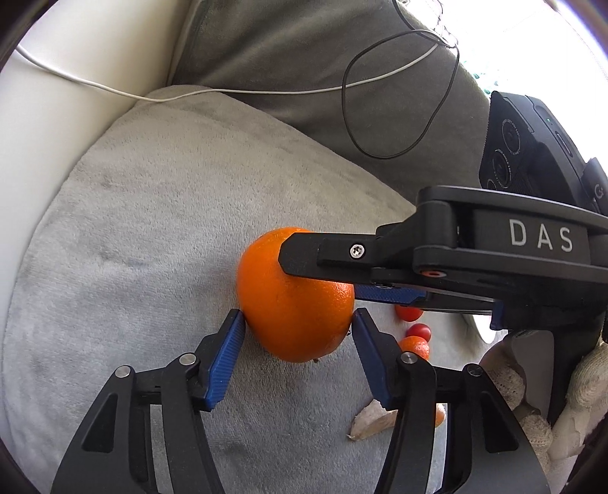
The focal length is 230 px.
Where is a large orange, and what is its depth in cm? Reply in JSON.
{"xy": [298, 318], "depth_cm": 10.1}
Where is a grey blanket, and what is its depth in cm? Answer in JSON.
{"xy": [127, 271], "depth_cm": 10.9}
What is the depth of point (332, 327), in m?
0.105
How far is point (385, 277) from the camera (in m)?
0.069
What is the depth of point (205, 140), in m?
0.170
